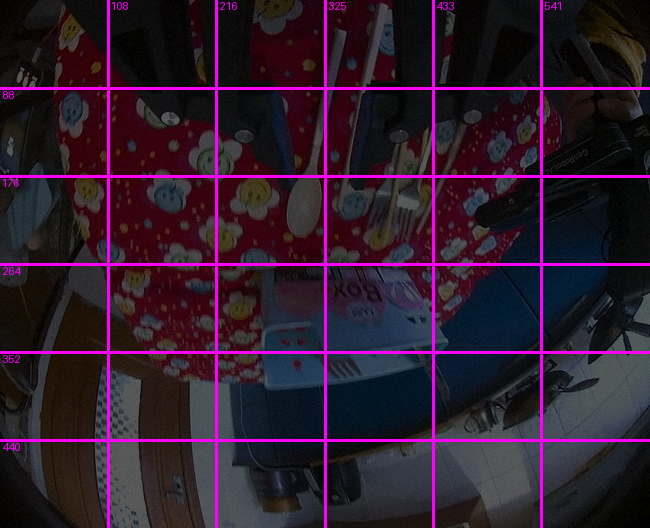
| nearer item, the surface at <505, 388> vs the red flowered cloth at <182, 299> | The red flowered cloth at <182, 299> |
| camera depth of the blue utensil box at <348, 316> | 226 millimeters |
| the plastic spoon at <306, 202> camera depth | 202 millimeters |
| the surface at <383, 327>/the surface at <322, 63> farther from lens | The surface at <383, 327> |
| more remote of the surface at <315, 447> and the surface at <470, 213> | The surface at <315, 447> |
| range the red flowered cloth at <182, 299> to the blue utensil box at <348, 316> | 194 millimeters |
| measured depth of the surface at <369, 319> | 227 millimeters |
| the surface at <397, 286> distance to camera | 276 millimeters |
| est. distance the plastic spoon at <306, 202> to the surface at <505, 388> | 745 millimeters |
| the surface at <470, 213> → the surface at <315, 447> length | 1039 millimeters |
